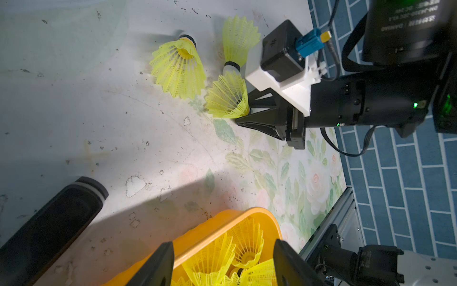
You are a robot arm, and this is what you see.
How far do I shift left or right to line up with the shuttlecock near (176,64) in centimetres? Roughly is fine. Tell me briefly.

Roughly 6 centimeters left.

camera image wise should i go up or down to be aiming at the shuttlecock near (176,64)
Tell me briefly.

Camera frame says up.

How far past the fingertips, in the pointing direction, is the shuttlecock near (176,64) in centimetres? Roughly is fine. Tell me briefly.

16 centimeters.

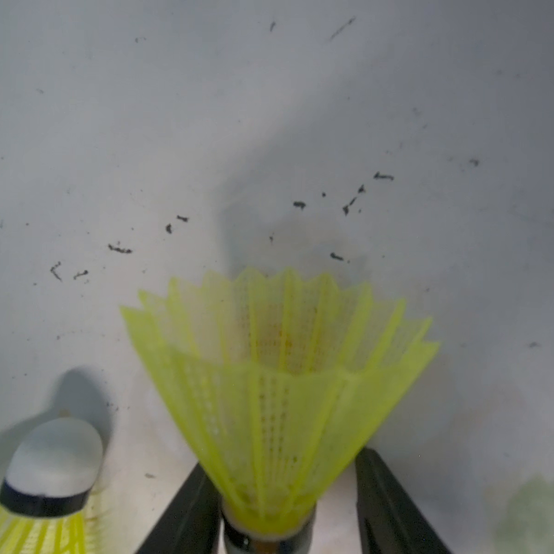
How far do I shift left or right to line up with the shuttlecock near (37,522) in centimetres? Roughly is fine. Tell me briefly.

Roughly 8 centimeters left.

camera image wise should i go up or down to be aiming at the shuttlecock near (37,522)
Tell me briefly.

Camera frame says down.

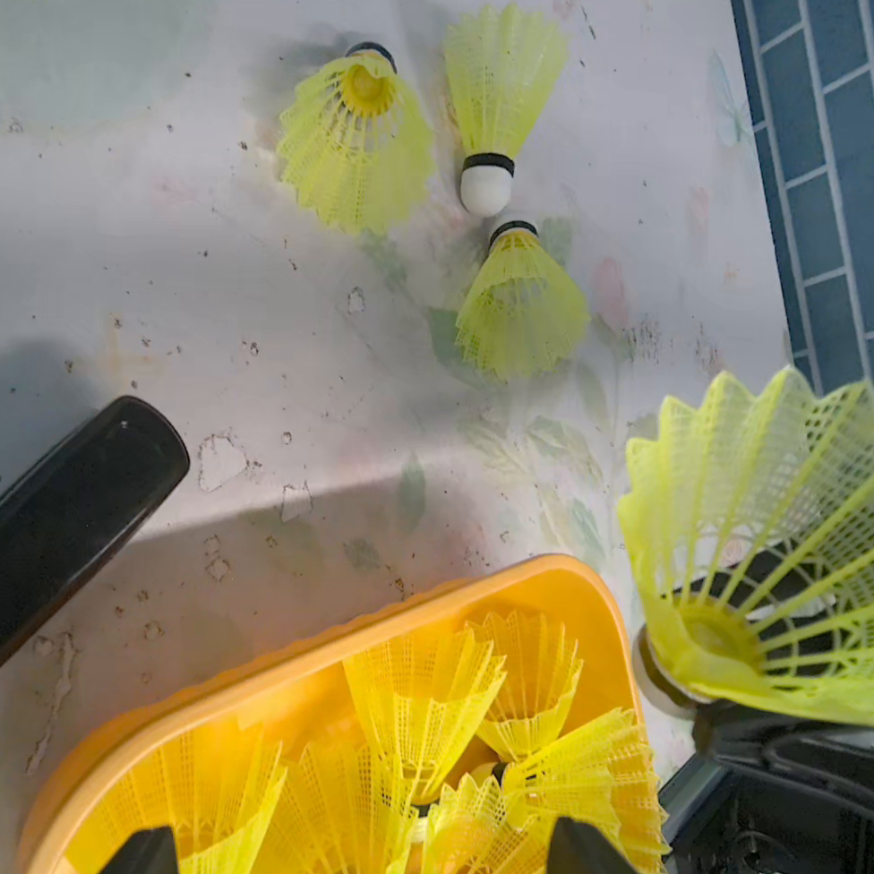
How far do I shift left or right to line up with the shuttlecock near (502,47) in centimetres? Roughly is fine. Tell me briefly.

Roughly 7 centimeters right.

camera image wise should i go up or down to be aiming at the shuttlecock near (502,47)
Tell me briefly.

Camera frame says up.

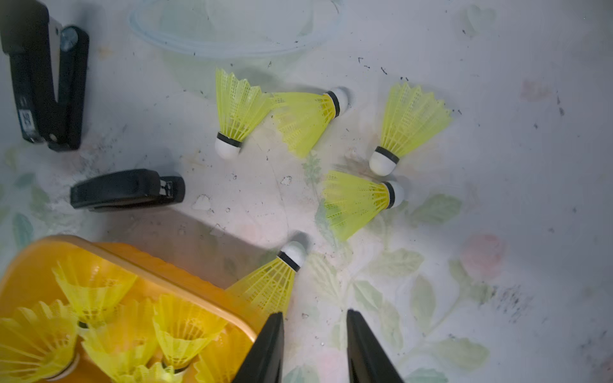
How far do I shift left or right to line up with the white-tipped neon yellow plastic shuttlecock near (243,105) in centimetres? Roughly is fine. Tell me briefly.

Roughly 7 centimeters left.

camera image wise should i go up or down to be aiming at the neon yellow-green shuttlecock near (188,327)
Tell me briefly.

Camera frame says down.

